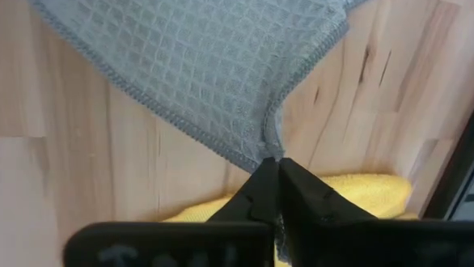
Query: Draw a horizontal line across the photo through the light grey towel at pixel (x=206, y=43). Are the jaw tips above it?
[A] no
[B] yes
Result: A
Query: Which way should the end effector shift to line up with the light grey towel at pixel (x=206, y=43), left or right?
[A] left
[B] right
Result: A
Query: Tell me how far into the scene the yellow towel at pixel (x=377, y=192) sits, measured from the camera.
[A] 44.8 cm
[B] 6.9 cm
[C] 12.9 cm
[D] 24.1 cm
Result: D
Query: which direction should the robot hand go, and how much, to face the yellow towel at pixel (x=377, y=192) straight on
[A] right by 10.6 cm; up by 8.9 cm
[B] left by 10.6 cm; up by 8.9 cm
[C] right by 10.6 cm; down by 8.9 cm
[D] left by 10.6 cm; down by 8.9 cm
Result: C
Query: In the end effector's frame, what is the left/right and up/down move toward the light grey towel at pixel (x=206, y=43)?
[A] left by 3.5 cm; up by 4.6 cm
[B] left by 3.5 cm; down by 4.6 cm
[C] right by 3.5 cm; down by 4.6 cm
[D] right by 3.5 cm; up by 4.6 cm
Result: A
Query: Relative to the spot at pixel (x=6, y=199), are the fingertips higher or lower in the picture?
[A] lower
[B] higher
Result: B
